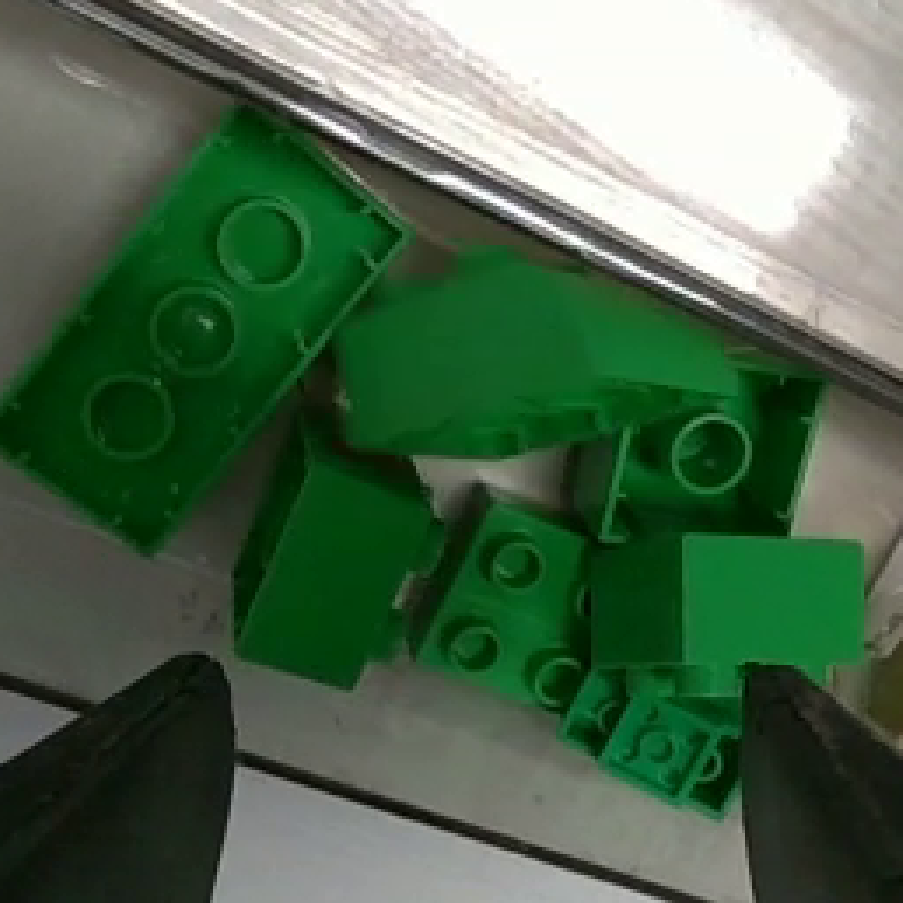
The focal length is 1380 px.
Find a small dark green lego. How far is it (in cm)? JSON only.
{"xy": [232, 281], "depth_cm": 20.5}
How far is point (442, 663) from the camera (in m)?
0.224
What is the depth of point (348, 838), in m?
0.254
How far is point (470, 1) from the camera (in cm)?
20.9
